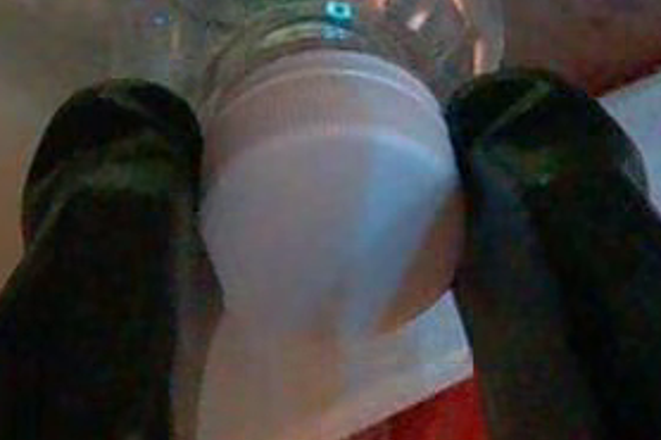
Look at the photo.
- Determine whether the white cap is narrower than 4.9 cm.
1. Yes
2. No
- 1. Yes
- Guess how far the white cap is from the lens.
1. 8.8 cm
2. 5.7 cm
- 1. 8.8 cm
